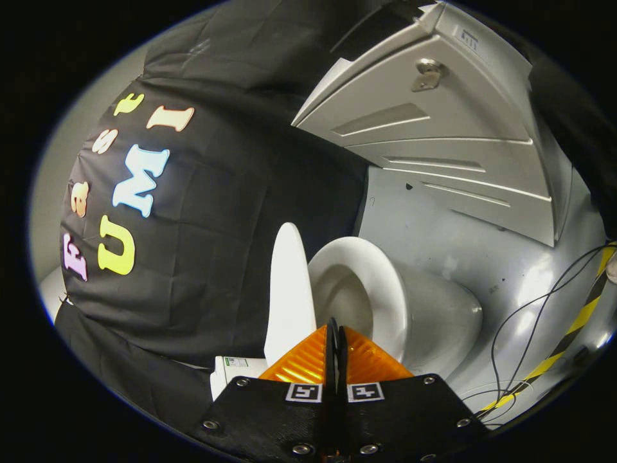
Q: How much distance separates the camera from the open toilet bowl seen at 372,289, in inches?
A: 10.2
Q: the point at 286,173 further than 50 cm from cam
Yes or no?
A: yes
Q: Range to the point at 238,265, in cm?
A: 95.9
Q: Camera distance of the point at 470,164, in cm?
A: 19.6
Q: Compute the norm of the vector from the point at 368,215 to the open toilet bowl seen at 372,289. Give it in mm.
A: 821
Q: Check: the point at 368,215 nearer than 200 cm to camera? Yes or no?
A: yes
